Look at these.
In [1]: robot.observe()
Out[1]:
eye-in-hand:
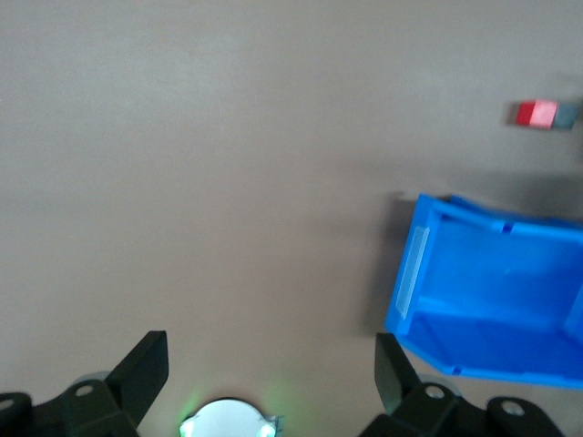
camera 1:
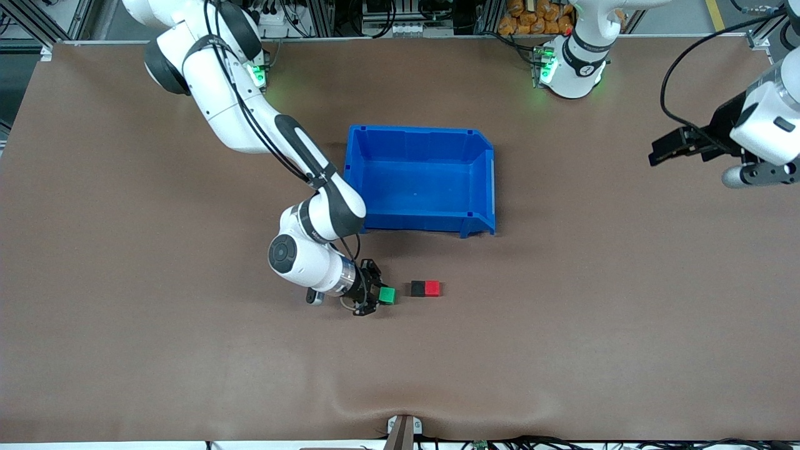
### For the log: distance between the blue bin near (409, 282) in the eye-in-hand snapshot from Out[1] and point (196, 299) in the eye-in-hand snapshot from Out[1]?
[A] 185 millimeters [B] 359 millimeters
[B]

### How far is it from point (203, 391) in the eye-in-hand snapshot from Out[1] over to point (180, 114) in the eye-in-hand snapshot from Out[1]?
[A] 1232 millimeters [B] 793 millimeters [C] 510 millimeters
[C]

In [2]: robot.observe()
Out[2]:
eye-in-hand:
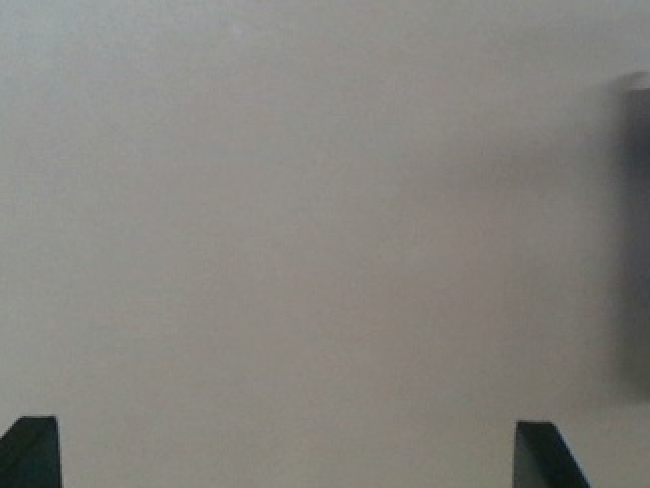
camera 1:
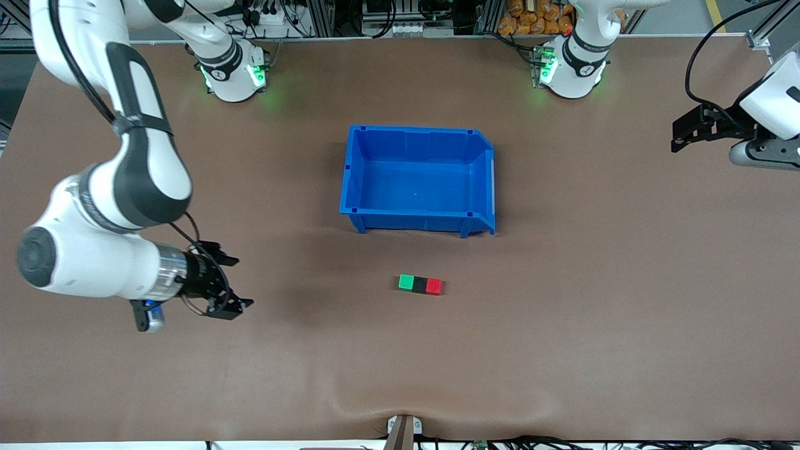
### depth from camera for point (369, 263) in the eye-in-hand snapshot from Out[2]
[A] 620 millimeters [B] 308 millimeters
[A]

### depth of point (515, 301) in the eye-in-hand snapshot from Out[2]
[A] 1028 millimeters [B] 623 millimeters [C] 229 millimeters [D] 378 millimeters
[B]

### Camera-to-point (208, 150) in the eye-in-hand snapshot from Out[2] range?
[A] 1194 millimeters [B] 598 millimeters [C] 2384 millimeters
[B]

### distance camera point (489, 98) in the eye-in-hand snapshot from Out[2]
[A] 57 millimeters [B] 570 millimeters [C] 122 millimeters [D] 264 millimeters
[B]

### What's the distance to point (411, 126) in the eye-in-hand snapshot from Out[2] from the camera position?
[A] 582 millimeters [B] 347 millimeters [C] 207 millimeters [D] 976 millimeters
[A]

